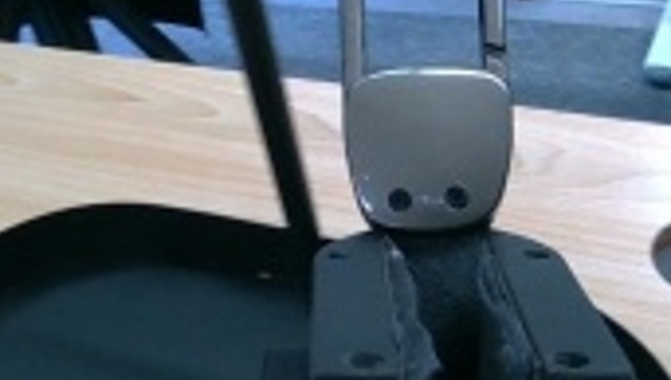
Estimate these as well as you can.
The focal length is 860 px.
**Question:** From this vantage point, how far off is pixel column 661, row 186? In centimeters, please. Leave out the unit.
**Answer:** 37.2

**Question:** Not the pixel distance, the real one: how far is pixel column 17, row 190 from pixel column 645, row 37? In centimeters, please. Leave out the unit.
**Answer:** 147.6

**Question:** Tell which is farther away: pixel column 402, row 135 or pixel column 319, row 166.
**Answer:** pixel column 319, row 166

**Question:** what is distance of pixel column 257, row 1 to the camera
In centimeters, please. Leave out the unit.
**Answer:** 24.6

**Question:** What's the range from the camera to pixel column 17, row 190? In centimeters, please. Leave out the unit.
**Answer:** 43.7

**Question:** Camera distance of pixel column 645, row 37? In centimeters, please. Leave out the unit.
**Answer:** 166.5

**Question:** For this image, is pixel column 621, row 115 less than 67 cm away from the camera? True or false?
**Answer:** false

